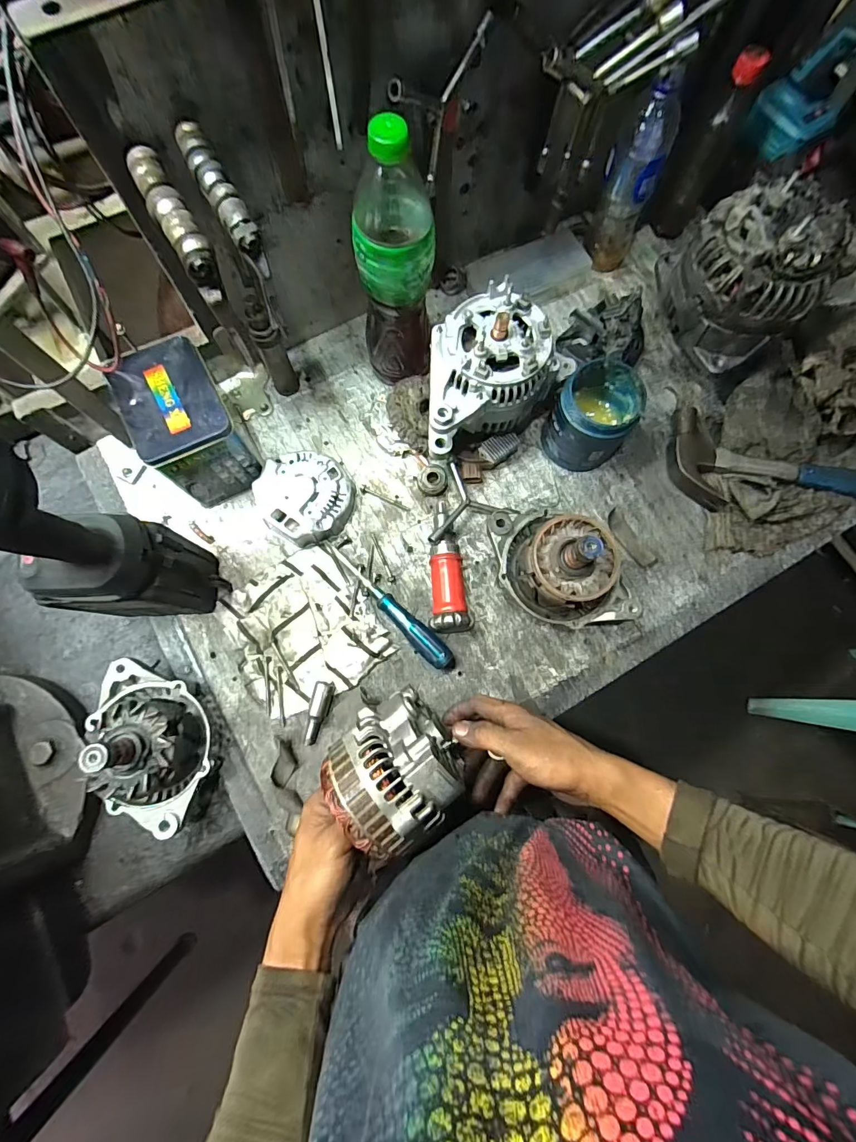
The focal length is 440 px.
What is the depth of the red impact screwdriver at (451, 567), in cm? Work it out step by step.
Opposite edges: (442, 501), (442, 634)
True span across the view ≈ 15.4 cm
Apparent span = 634 - 501 = 133 px
Distance from the camera = focal length * true span / apparent span = 440 * 15.4 / 133 = 50.9 cm
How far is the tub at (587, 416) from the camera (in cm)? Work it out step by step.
Opposite edges: (627, 365), (557, 466)
True span across the view ≈ 14.8 cm
Apparent span = sqrt((627 - 557)^2 + (466 - 365)^2) = 123 px
Distance from the camera = focal length * true span / apparent span = 440 * 14.8 / 123 = 52.9 cm
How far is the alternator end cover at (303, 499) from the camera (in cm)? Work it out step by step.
Opposite edges: (252, 493), (355, 493)
True span across the view ≈ 12.5 cm
Apparent span = 355 - 252 = 103 px
Distance from the camera = focal length * true span / apparent span = 440 * 12.5 / 103 = 53.4 cm
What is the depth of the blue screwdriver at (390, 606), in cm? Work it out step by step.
Opposite edges: (325, 542), (452, 669)
True span across the view ≈ 20.8 cm
Apparent span = sqrt((452 - 325)^2 + (669 - 542)^2) = 180 px
Distance from the camera = focal length * true span / apparent span = 440 * 20.8 / 180 = 50.8 cm
